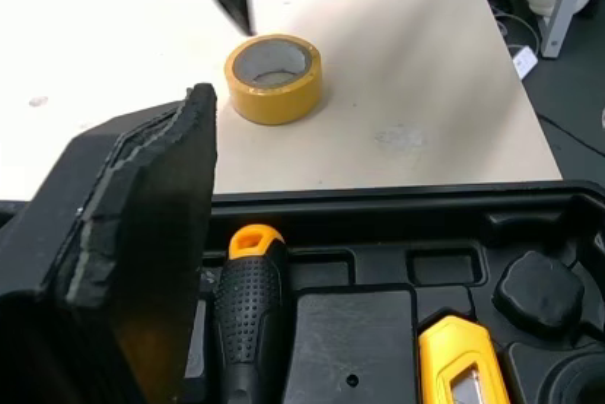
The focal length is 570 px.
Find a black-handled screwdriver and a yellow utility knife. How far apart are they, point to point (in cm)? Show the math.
Black-handled screwdriver: pixel (250, 311), depth: about 19.7 cm
Yellow utility knife: pixel (471, 379), depth: about 19.3 cm
Gap in the image plane: about 7.9 cm
Depth gap = 19.7 - 19.3 = 0.4 cm
Straight-line distance = sqrt(gap in the image plane^2 + depth gap^2) = sqrt(7.9^2 + 0.4^2) = 7.9 cm
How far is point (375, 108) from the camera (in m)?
0.304
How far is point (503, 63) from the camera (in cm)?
33.1
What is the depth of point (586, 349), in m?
0.192
